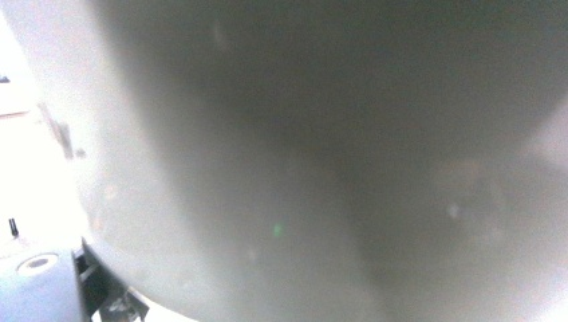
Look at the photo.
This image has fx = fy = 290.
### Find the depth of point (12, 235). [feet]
4.1

